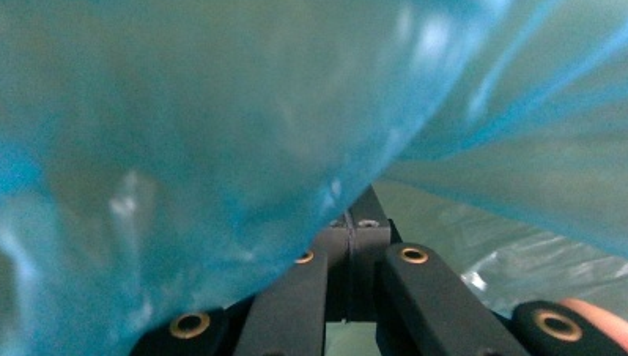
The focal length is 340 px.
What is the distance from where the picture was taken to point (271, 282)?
0.067 meters

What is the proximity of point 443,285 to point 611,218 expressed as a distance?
27.8cm

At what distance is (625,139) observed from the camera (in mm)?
260

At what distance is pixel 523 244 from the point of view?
24.1 centimetres

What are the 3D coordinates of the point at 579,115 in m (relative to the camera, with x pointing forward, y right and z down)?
(0.257, 0.198, -0.046)

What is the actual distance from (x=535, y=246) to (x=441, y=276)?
22.3 centimetres

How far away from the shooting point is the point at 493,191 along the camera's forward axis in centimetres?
24.7

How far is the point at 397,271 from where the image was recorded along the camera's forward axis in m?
0.067

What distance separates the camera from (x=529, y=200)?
24.8cm

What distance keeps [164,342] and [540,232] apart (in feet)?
0.880

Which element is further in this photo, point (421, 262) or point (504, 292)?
point (504, 292)

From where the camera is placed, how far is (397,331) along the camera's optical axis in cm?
6.8

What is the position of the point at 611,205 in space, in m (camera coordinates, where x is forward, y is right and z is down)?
(0.258, 0.222, 0.021)

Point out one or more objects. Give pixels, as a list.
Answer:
- blue bag film (172, 134)

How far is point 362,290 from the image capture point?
3.34 inches

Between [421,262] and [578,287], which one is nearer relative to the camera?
[421,262]

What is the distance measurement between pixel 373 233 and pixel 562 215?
0.779ft

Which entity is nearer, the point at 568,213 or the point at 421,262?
the point at 421,262
